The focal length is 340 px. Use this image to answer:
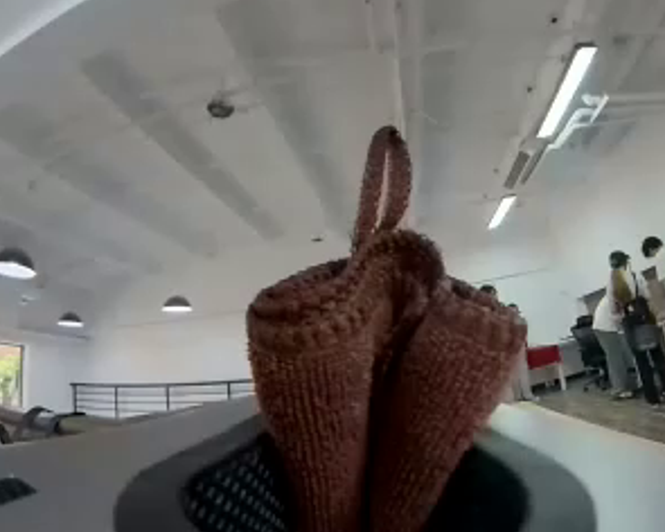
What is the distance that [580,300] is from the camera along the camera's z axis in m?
5.74

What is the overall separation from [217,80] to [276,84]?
566mm

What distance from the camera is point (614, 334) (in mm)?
3437

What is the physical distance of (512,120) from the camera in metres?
3.72

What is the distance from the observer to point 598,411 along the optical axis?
10.576 ft

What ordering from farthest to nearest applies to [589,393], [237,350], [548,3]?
[237,350] > [589,393] > [548,3]

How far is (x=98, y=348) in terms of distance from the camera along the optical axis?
23.830 feet

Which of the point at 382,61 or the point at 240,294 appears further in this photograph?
the point at 240,294

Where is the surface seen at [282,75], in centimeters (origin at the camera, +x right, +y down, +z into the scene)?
(-48.6, -176.9, 288.2)

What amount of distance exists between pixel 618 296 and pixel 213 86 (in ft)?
16.29

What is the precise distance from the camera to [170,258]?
6.84 m

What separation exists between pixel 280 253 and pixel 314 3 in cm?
516.7

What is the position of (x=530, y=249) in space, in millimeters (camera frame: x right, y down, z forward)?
(4026, -271, 6307)

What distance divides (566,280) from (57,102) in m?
8.43

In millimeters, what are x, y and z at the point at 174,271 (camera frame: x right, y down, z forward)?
(-3446, 173, 7190)

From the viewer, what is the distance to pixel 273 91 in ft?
10.13

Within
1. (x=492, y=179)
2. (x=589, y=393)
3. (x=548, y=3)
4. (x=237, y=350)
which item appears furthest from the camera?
(x=237, y=350)

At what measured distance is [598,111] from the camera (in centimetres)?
248.1

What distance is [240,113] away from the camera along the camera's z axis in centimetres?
335.7

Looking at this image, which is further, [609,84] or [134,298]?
[134,298]

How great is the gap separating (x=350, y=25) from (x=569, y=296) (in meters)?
6.34

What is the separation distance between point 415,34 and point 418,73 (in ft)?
1.58
